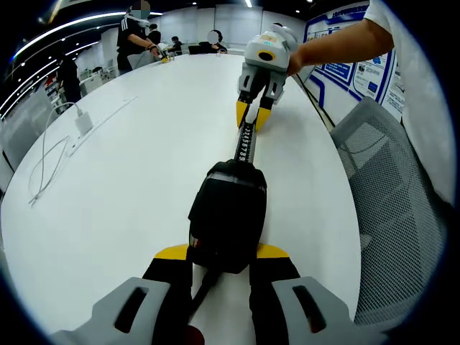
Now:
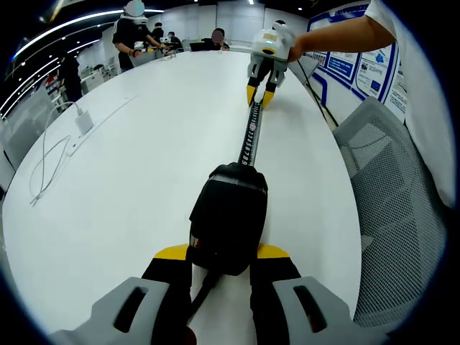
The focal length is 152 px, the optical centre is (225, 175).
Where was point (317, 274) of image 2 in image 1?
[316, 274]
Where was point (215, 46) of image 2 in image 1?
[213, 49]
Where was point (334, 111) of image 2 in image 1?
[331, 112]
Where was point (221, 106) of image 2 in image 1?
[219, 109]
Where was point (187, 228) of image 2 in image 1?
[187, 228]
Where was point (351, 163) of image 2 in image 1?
[349, 164]
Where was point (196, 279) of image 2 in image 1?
[196, 279]
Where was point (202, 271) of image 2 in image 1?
[201, 269]
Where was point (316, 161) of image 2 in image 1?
[314, 162]
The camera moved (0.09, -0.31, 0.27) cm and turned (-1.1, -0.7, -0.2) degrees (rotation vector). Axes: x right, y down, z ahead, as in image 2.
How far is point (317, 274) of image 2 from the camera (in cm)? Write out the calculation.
Same point in image 1: (316, 274)
Lens distortion: too large to triangulate
Depth ≈ 12.0 cm
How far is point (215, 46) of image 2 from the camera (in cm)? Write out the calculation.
Same point in image 1: (213, 49)
Lens distortion: too large to triangulate
Depth ≈ 156.7 cm
